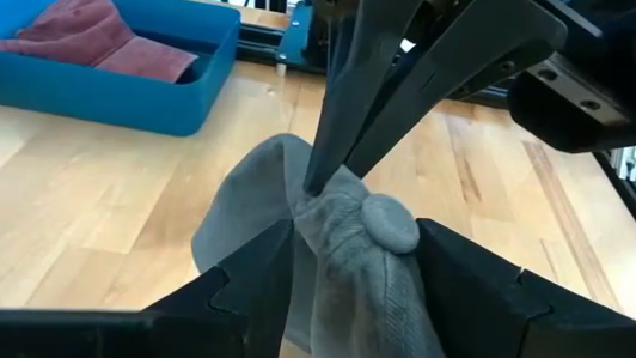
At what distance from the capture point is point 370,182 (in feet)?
1.260

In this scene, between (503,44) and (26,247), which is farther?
(26,247)

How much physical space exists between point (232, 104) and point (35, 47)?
0.195 meters

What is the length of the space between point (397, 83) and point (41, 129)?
1.253 feet

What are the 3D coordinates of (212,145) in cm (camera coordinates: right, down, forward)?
(-10.7, -3.4, 38.7)

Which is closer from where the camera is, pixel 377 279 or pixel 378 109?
pixel 377 279

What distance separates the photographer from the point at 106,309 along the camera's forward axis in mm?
257

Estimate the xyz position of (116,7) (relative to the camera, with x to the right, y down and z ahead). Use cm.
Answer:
(-22.7, -19.2, 42.3)

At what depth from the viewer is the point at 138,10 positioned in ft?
1.540

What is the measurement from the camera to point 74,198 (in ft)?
1.037

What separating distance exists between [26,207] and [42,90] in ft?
0.416

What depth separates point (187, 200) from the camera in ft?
1.096

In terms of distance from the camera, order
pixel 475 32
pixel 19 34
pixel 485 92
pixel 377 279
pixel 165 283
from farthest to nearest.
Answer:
pixel 485 92 > pixel 19 34 > pixel 165 283 > pixel 475 32 > pixel 377 279

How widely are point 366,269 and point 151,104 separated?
12.95 inches

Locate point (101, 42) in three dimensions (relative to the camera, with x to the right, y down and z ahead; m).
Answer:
(-0.225, -0.141, 0.390)

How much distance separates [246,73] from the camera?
49.1 centimetres

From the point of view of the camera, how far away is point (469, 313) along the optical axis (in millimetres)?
70

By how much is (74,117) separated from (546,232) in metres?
0.480

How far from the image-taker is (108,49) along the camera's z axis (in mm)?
394

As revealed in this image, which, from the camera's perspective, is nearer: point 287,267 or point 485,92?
point 287,267

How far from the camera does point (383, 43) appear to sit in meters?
0.117

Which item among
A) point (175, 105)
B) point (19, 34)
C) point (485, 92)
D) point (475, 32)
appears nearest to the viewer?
point (475, 32)

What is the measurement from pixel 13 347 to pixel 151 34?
0.528 m
